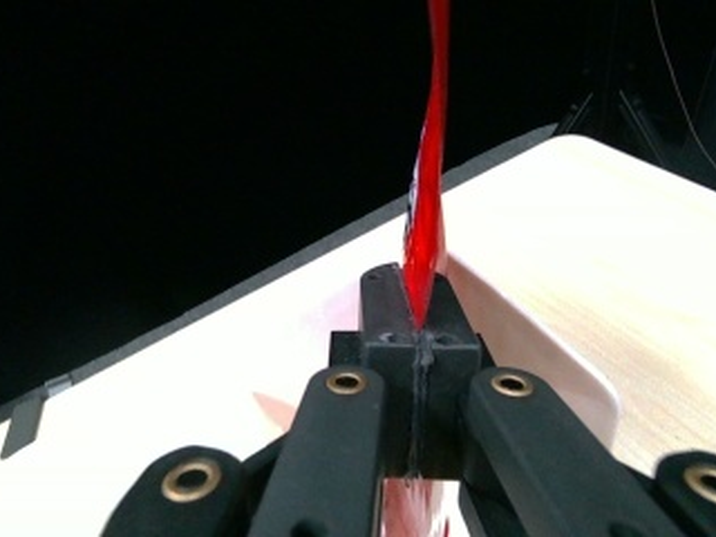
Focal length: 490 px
Q1. Which of these two is further from the camera: the tray at (560, 359), the surface at (462, 151)?
A1. surface at (462, 151)

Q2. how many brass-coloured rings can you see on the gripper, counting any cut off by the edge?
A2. four

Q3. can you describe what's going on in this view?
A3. a black gripper is holding something thin, shiny and red between its closed fingers. below it there's a white surface with a raised edge, next to a light wood-look surface. the background is mostly black.

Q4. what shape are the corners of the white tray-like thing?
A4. its corners are rounded.

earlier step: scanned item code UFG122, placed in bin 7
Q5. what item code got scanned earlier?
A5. the scanned item code was UFG122.

